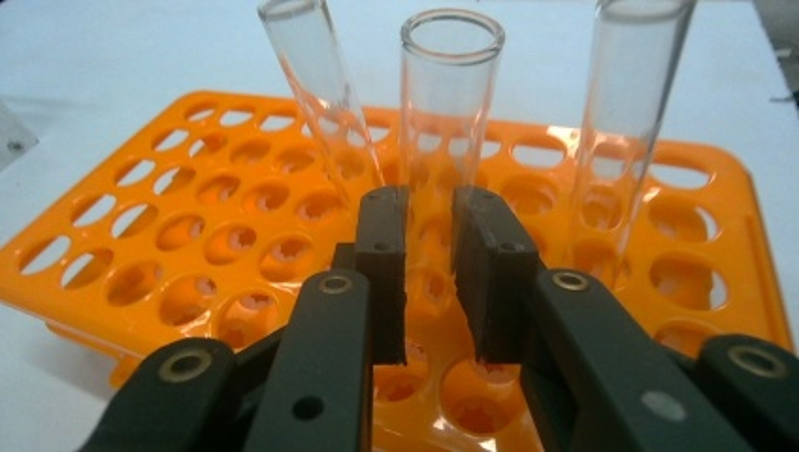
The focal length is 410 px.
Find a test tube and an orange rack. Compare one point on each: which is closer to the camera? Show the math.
Test tube: at (639, 25), depth ≈ 6.9 cm
Orange rack: at (174, 251), depth ≈ 13.7 cm
Depths: 6.9 < 13.7
Closer to the camera: test tube
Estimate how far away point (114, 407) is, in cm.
5.1
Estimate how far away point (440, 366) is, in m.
0.100
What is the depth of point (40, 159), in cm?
27.5
